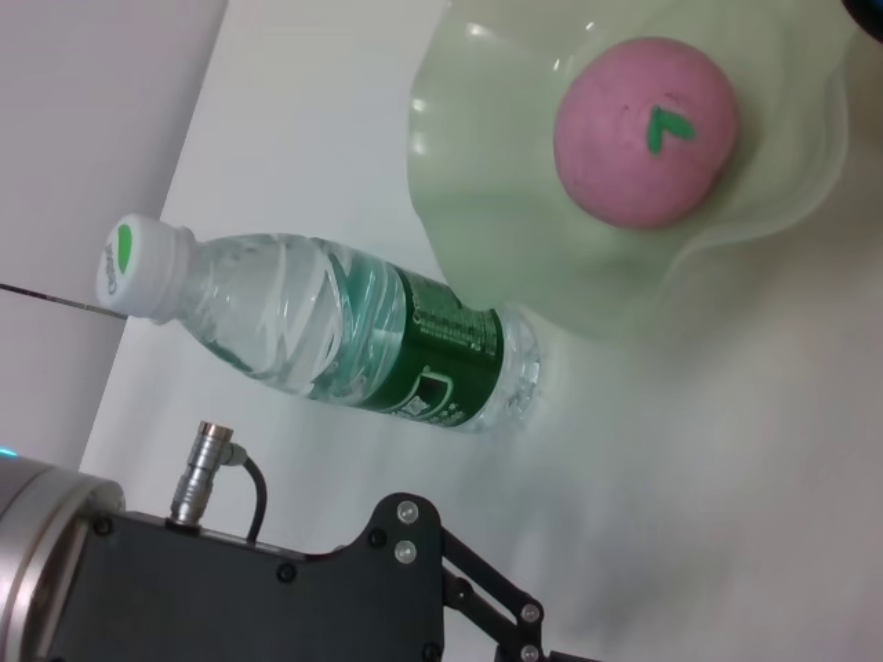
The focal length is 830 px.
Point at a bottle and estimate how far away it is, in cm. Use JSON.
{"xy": [313, 317], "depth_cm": 29.0}
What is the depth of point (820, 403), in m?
0.273
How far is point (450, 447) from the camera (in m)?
0.395
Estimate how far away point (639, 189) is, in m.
0.295
